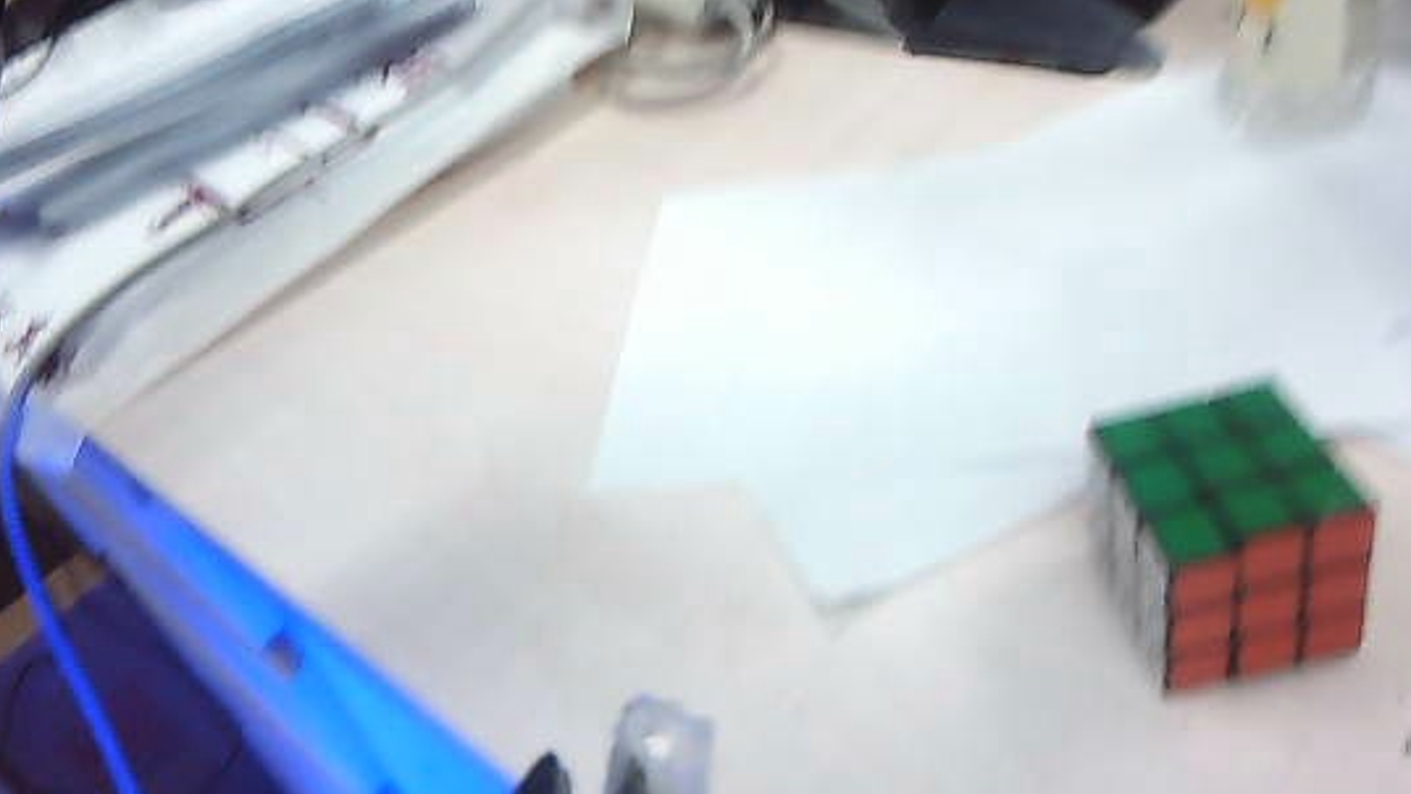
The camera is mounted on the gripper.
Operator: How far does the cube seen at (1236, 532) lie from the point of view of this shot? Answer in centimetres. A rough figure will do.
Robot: That's 32 cm.
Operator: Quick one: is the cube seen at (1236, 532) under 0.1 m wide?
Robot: yes
